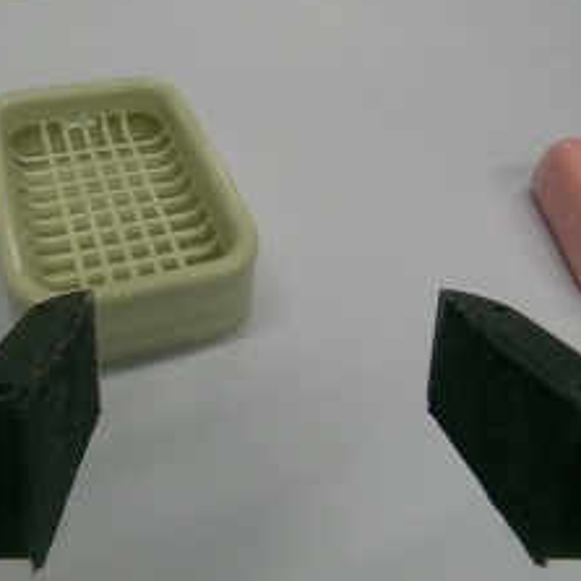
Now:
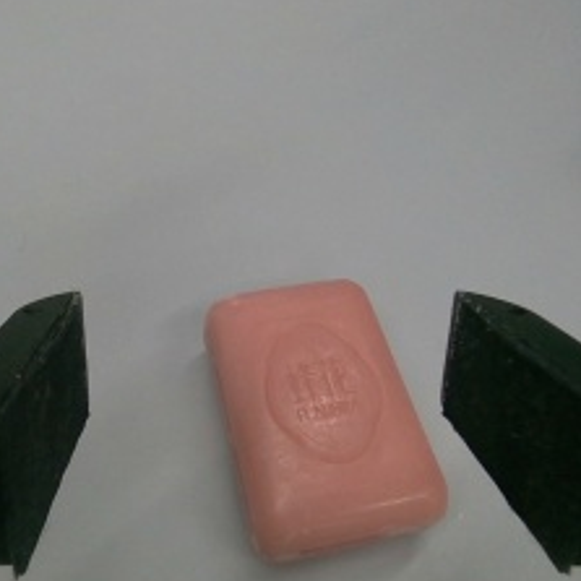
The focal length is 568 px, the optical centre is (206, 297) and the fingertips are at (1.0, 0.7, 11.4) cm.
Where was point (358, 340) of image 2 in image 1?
out of view
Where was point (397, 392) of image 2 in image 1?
out of view
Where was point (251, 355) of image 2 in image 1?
out of view
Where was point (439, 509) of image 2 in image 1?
out of view
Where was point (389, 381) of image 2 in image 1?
out of view
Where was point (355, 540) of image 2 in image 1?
out of view
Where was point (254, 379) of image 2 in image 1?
out of view
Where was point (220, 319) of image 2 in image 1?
[563, 149]
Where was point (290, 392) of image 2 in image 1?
out of view
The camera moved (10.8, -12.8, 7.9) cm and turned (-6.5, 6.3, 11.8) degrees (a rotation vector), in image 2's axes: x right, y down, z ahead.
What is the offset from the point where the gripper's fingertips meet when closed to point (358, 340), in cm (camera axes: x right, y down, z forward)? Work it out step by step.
Same point in image 1: out of view, so can't triangulate
Estimated depth ≈ 17.0 cm
Right of the camera = (x - centre x) * depth / focal length = (358 - 206) * 17.0 / 568 = 4.5 cm
Down from the camera = (y - centre y) * depth / focal length = (340 - 297) * 17.0 / 568 = 1.3 cm
From the fingertips = (right, down, depth) - fingertips = (4.5, 1.3, 17.0) - (1.0, 0.7, 11.4) = (3.5, 0.6, 5.6) cm
Between the fingers? no
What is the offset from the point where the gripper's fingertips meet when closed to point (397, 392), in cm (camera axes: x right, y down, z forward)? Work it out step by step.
Same point in image 1: out of view, so can't triangulate
Estimated depth ≈ 16.1 cm
Right of the camera = (x - centre x) * depth / focal length = (397 - 206) * 16.1 / 568 = 5.4 cm
Down from the camera = (y - centre y) * depth / focal length = (392 - 297) * 16.1 / 568 = 2.7 cm
From the fingertips = (right, down, depth) - fingertips = (5.4, 2.7, 16.1) - (1.0, 0.7, 11.4) = (4.4, 2.0, 4.7) cm
Between the fingers? no
